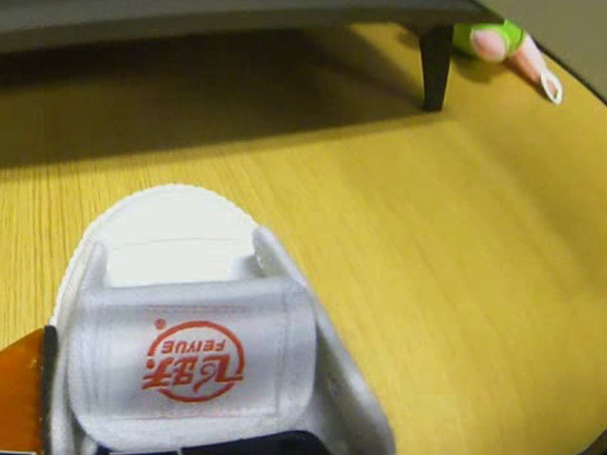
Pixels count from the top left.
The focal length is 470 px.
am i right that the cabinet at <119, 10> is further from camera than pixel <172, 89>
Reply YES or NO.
NO
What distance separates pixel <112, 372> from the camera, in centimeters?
10.1 cm
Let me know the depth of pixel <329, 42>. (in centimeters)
45.3 cm
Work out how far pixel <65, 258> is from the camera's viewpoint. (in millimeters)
235 mm
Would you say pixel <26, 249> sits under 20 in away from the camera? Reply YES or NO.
YES
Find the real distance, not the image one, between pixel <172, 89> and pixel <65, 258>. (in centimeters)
19.2 cm
